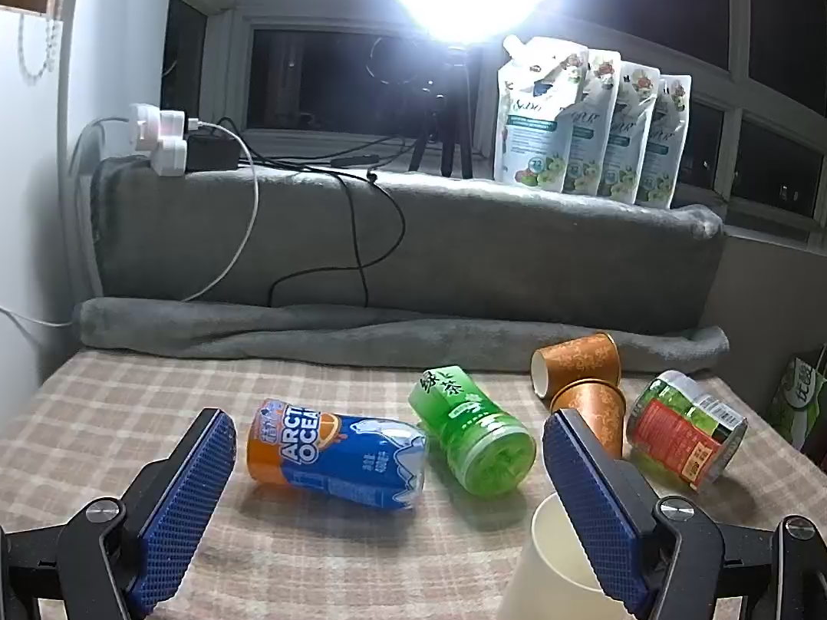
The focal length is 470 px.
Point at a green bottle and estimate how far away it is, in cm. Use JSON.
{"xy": [485, 443], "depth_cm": 31.7}
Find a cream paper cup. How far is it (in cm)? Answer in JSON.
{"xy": [554, 617], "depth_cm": 17.9}
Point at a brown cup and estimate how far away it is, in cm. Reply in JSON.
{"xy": [601, 402], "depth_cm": 36.3}
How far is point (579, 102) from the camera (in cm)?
58.5
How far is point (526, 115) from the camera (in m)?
0.60
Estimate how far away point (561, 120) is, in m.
0.59
